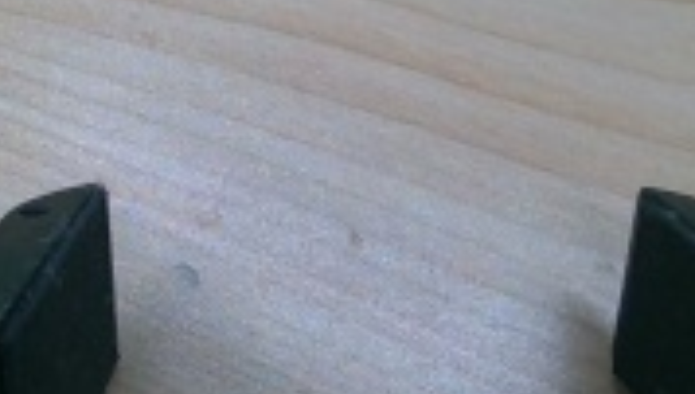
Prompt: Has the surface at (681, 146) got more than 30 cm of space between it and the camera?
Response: No.

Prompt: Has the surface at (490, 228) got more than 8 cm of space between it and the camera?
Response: Yes.

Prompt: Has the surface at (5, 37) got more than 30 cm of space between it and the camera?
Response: No.

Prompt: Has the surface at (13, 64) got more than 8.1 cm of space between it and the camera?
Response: Yes.

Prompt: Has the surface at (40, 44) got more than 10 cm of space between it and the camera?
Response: Yes.

